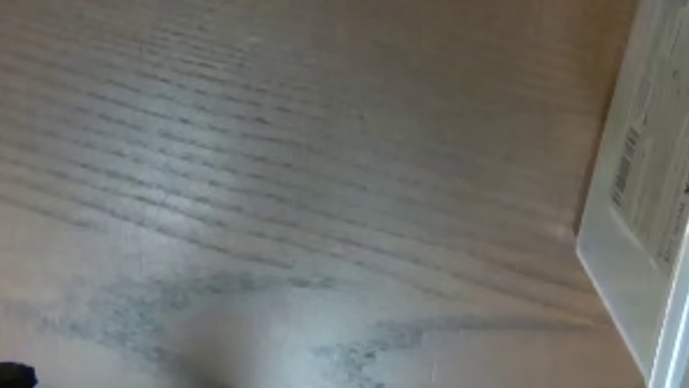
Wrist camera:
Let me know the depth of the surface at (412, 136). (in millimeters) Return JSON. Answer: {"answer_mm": 272}
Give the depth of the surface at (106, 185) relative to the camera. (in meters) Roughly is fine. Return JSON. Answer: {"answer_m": 0.27}
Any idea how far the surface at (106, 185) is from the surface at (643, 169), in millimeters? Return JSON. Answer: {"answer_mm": 182}
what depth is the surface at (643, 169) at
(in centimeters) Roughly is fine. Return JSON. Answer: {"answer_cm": 23}
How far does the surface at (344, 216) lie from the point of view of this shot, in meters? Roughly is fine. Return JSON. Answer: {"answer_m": 0.28}
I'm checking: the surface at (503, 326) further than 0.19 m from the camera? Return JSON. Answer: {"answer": true}
